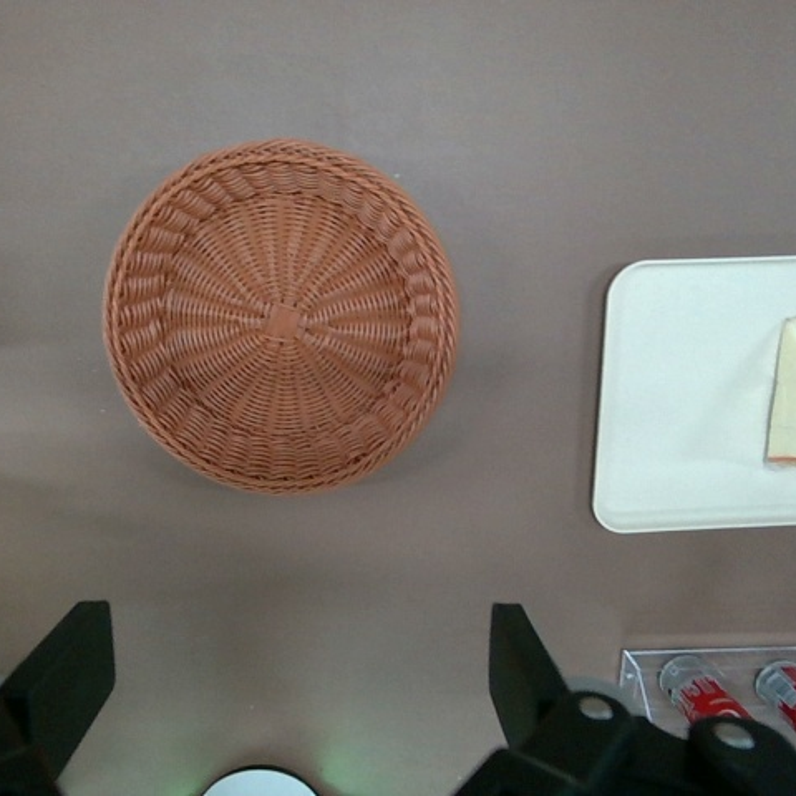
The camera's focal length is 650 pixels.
- Say the depth of the reddish-brown wicker basket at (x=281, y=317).
- 56.9 cm
- Whether the reddish-brown wicker basket is to the gripper's right. Reply YES or NO.
- NO
